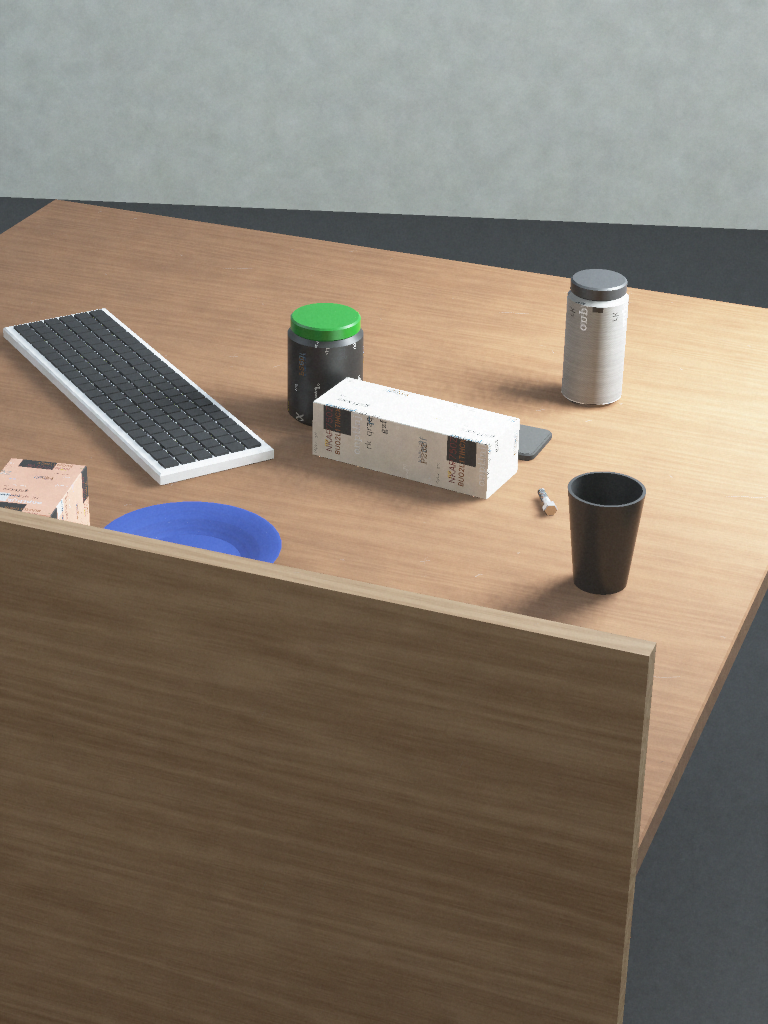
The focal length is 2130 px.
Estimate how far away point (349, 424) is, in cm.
219.3
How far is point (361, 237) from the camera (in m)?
5.28
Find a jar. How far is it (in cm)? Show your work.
Pixel: (595, 338)
Edges: (590, 406), (599, 269)
Apparent size = sqrt((599 - 590)**2 + (406 - 269)**2) = 137 px
Actual size ~ 15.0 cm
Depth = focal length * actual size / apparent size = 2130 * 15.0 / 137 = 233.2 cm
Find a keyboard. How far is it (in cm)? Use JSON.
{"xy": [137, 397], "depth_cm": 231.2}
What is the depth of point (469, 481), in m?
2.15
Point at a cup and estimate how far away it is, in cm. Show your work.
Pixel: (603, 529)
Edges: (607, 471), (607, 594)
Apparent size = 594 - 471 = 123 px
Actual size ~ 11.5 cm
Depth = focal length * actual size / apparent size = 2130 * 11.5 / 123 = 199.1 cm
